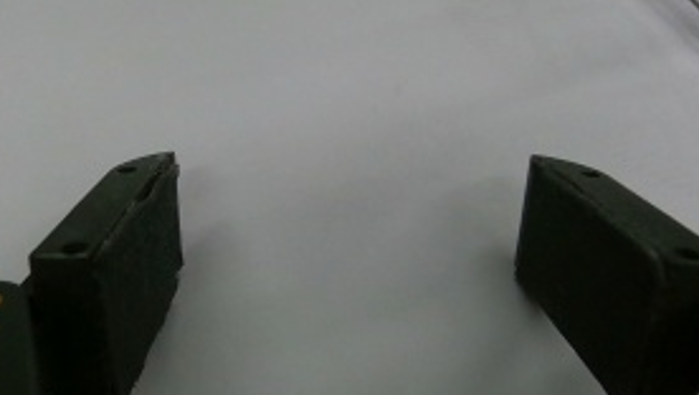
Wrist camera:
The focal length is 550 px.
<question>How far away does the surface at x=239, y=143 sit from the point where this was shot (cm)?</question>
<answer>roughly 13 cm</answer>
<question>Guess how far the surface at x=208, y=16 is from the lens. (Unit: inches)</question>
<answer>roughly 6 in</answer>
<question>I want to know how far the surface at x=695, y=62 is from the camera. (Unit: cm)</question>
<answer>roughly 14 cm</answer>
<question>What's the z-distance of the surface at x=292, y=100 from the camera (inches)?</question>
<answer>roughly 5 in</answer>
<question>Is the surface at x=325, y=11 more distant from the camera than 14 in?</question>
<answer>no</answer>
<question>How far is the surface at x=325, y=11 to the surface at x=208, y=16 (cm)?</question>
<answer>roughly 3 cm</answer>
